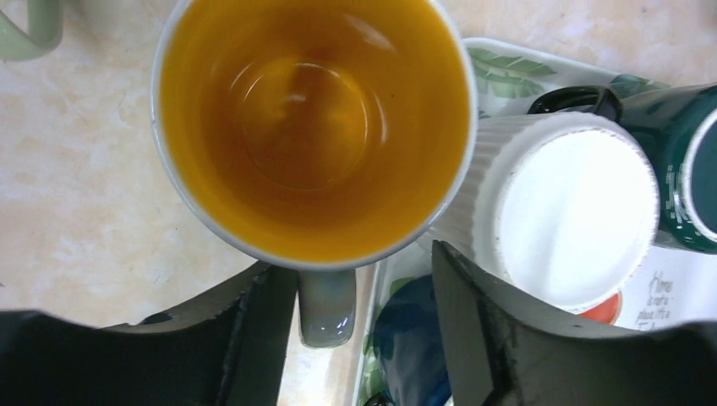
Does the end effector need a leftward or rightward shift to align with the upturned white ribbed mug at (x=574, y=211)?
Right, that's it.
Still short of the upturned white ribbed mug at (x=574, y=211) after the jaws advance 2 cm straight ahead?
no
